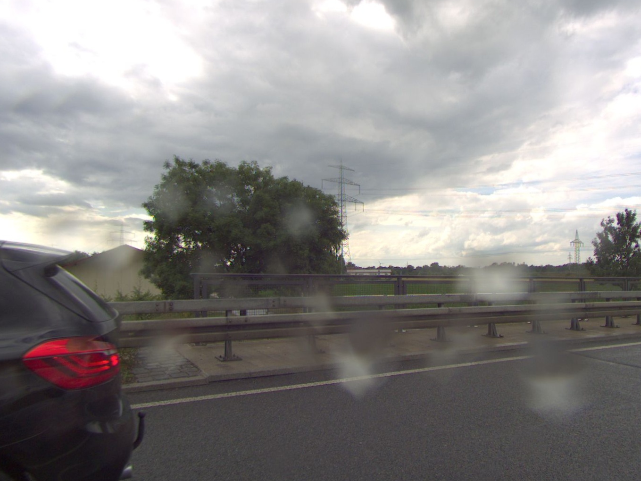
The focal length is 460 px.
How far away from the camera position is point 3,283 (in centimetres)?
207

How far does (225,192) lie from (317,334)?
22064mm

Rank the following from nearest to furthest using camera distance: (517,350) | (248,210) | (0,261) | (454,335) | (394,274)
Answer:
(0,261) < (517,350) < (454,335) < (394,274) < (248,210)

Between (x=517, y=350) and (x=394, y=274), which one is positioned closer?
(x=517, y=350)

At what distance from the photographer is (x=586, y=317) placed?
11781 mm

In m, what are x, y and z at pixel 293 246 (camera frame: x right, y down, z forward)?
(-1.42, 0.29, 24.31)

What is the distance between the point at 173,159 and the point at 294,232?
9.98 metres

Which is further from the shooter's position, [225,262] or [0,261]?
[225,262]

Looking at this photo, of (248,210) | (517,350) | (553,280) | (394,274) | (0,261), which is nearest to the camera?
(0,261)

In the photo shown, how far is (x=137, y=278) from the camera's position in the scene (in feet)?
7.57

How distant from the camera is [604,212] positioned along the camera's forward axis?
1899 inches

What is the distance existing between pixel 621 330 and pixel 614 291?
1.50 m

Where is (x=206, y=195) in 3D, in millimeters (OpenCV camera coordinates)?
(-6551, -2457, 26784)

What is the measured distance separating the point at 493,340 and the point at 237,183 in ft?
69.1

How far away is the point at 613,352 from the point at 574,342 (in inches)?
37.8

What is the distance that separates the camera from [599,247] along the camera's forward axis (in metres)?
46.6

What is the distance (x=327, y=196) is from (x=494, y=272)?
18.7m

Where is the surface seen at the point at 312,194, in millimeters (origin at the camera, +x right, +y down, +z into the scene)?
(-494, -2823, 29733)

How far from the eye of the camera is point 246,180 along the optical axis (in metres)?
27.6

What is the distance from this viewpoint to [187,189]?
85.8 feet

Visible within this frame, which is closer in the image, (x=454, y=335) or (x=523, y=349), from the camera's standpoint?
(x=523, y=349)

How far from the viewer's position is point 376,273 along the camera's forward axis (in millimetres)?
8955

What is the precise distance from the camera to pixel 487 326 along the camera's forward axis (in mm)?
9100
